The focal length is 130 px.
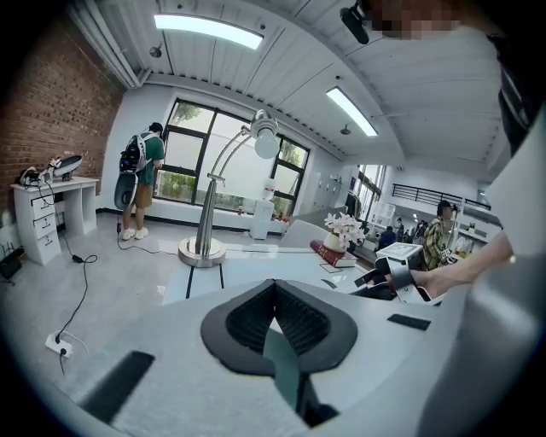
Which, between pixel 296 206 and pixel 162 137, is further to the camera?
pixel 296 206

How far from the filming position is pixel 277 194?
348.7cm

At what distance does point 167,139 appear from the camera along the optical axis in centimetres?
201.6

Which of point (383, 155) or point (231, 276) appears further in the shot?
point (383, 155)

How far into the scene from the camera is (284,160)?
3.270 metres

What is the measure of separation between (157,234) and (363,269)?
2701 mm

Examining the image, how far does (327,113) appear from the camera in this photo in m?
2.093

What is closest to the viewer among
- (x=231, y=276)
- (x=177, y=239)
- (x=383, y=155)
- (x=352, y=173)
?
(x=231, y=276)

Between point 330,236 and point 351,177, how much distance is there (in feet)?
15.241

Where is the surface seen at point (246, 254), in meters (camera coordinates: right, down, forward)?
(-0.101, 0.144, 0.471)

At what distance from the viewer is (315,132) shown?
296.2 centimetres

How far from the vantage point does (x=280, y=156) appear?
3.191 meters

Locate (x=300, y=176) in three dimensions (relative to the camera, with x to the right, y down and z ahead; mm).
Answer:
(813, -1181, 3608)

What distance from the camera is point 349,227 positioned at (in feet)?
1.814

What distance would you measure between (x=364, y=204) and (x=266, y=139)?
673.6 centimetres

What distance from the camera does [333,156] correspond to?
3.575 m

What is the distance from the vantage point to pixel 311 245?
2.353 ft

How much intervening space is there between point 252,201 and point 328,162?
254.2cm

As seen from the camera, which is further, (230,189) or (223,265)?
(230,189)

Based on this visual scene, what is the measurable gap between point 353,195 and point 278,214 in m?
2.831

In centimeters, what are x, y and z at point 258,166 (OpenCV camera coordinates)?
(-35.9, -124.4, 301.7)

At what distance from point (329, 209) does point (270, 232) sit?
1.702m

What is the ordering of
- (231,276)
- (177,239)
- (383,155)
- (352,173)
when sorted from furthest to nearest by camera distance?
(352,173) > (383,155) > (177,239) > (231,276)
